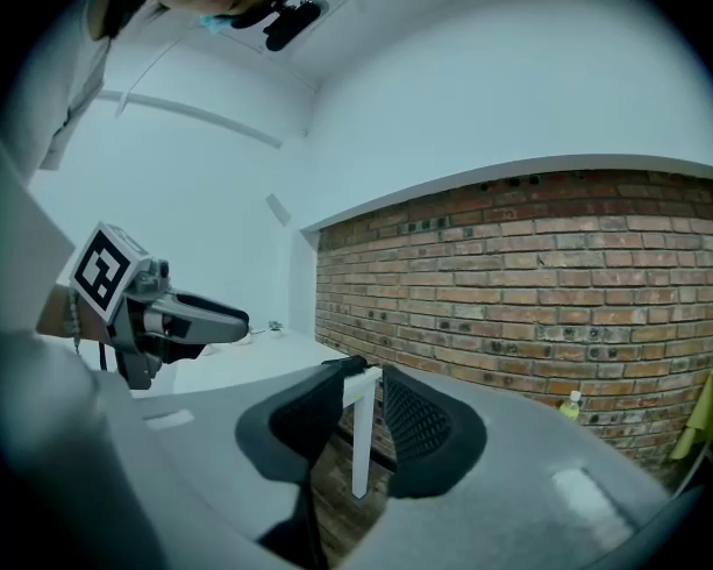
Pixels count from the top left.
Give the depth of pixel (506, 215) relative to the camera. Measure in inches. Round it. Judging by eye, pixel (506, 215) is 18 inches from the camera.
How far into the scene is pixel (362, 255), counting from the camera, in inches? Round it. Relative to the camera, pixel (362, 255) sits at a depth of 36 inches.
Please compare pixel (221, 268) and pixel (275, 270) and say which is nearer to the camera. In the depth comparison of pixel (221, 268) and pixel (275, 270), the closer one is pixel (221, 268).
Depth reading at pixel (332, 291), in inches? Round it. The distance between the lens and pixel (332, 291) is 43 inches.
